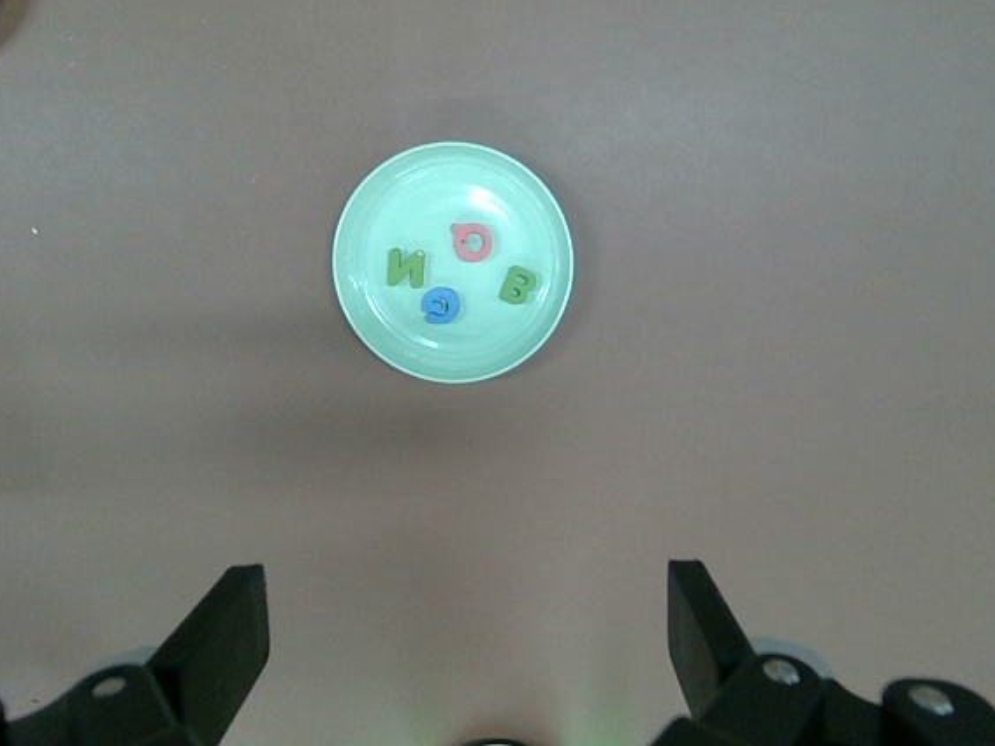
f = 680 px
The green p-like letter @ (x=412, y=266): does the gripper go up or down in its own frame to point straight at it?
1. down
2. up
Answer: 2.
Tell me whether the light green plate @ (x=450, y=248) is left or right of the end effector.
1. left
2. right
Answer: 1.
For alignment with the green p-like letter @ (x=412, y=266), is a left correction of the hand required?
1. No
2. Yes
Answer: 2.
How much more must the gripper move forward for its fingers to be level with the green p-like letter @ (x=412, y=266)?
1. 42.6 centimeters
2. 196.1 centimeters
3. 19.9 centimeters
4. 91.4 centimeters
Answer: 1.
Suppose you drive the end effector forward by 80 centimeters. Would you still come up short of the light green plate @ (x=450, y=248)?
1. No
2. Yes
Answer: 1.
